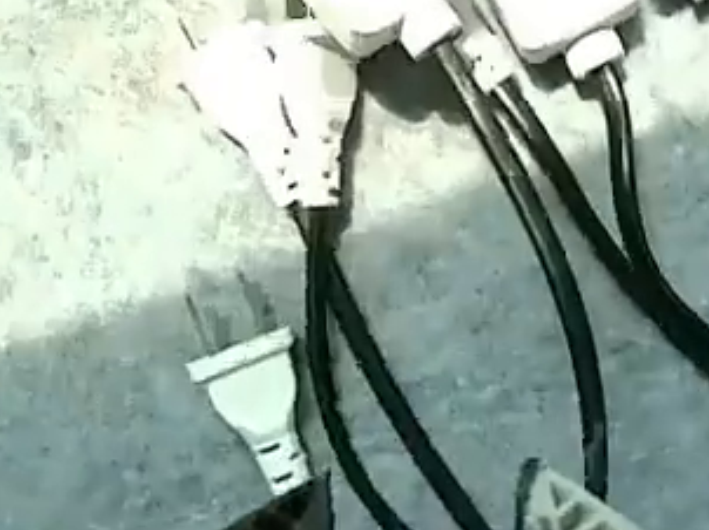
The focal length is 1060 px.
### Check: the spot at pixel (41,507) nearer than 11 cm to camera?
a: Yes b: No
b

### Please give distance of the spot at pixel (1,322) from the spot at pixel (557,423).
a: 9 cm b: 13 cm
b

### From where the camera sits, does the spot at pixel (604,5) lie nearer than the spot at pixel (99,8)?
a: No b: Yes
b

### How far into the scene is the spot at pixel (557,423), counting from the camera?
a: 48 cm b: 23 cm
b

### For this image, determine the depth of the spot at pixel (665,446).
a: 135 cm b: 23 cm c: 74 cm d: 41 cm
b

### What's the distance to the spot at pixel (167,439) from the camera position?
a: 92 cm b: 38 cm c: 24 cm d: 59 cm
c

